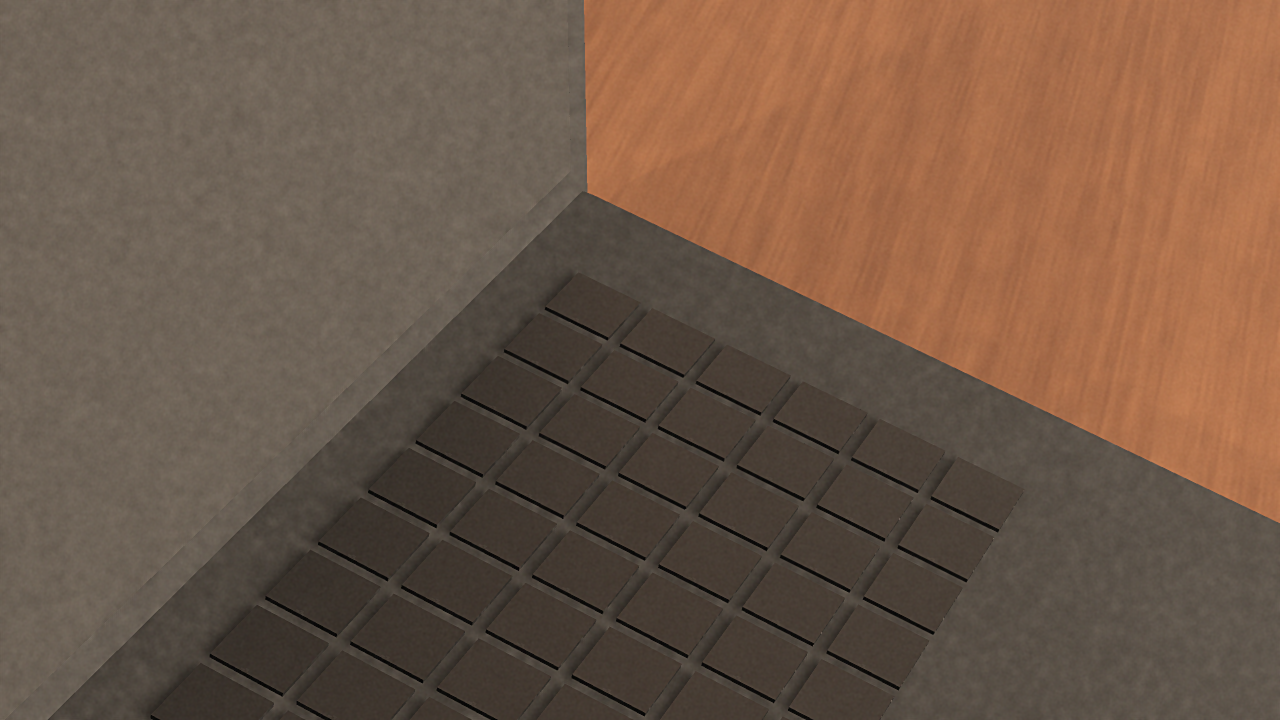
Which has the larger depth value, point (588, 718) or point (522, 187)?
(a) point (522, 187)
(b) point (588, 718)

(a)

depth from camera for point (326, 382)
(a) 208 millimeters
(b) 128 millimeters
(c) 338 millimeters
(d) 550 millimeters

(d)

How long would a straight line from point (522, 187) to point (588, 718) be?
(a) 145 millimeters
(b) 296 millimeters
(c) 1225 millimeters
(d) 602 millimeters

(a)

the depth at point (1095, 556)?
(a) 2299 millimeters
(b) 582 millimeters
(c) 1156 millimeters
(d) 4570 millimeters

(b)

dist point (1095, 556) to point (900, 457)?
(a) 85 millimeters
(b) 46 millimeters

(b)

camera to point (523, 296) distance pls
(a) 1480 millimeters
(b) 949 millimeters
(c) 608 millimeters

(c)

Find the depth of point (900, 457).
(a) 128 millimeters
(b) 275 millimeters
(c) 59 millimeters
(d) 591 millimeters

(d)

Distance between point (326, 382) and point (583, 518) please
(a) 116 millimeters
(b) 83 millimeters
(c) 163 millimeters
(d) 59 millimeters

(d)

